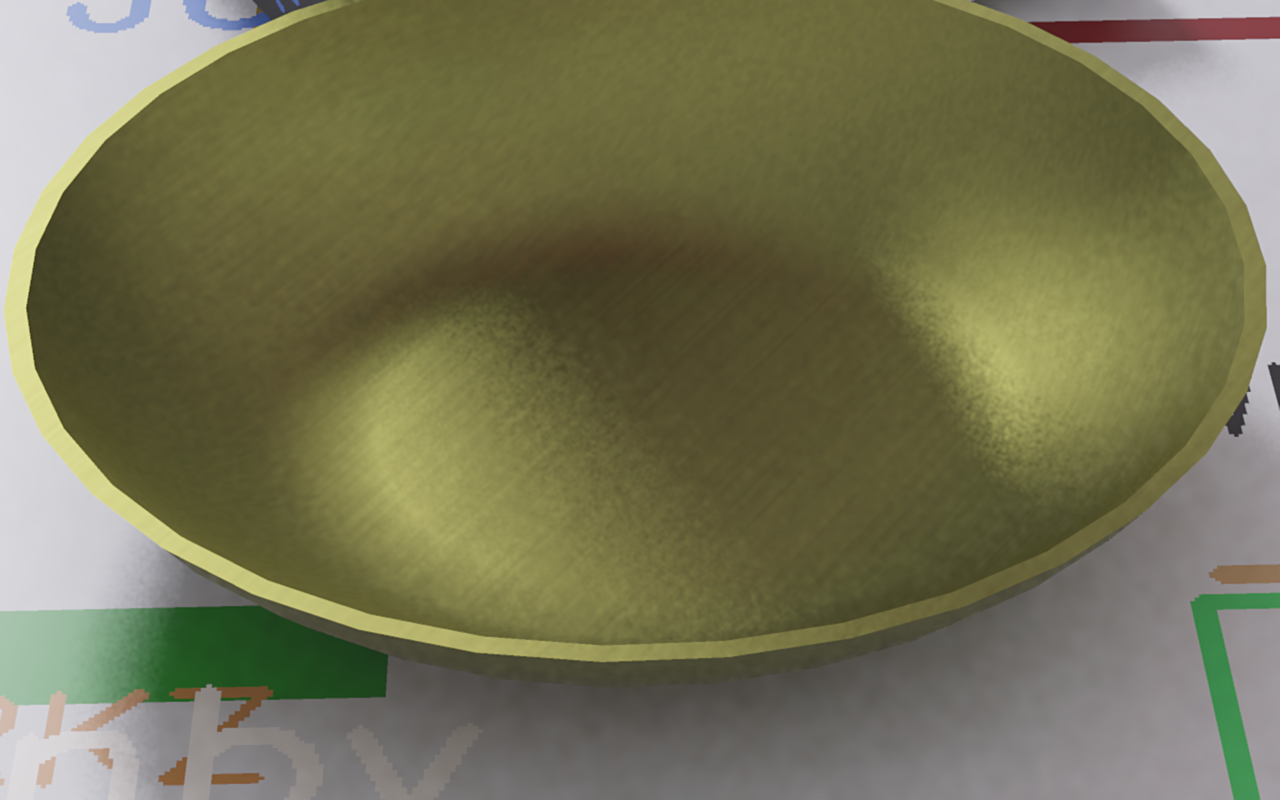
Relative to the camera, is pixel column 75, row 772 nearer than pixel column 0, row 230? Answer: yes
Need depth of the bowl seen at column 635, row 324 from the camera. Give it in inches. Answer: The bowl seen at column 635, row 324 sits about 21.2 inches away.
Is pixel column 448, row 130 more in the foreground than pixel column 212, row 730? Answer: no
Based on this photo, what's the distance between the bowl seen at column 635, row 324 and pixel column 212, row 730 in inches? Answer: My estimate is 4.0 inches.
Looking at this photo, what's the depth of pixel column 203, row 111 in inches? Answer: It's roughly 21.3 inches from the lens.
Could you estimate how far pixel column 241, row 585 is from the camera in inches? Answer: I'd estimate 17.5 inches.
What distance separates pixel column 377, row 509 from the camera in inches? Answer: About 19.8 inches from the camera.
